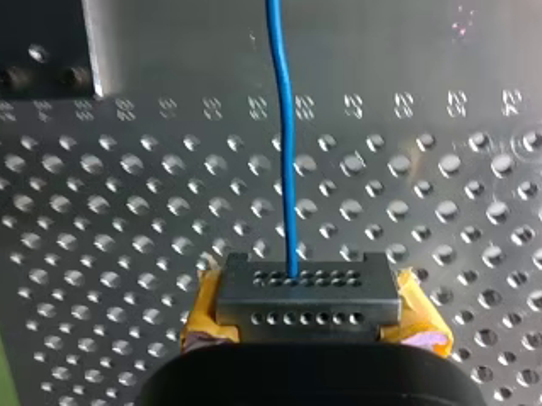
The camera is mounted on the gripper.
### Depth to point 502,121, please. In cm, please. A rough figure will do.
About 20 cm.

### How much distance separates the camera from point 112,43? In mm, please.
About 222 mm.

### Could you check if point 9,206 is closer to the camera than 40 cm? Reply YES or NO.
YES.

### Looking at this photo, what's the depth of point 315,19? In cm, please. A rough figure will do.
About 20 cm.

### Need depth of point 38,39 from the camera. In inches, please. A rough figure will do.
About 9 in.

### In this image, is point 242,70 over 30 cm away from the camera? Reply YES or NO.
NO.

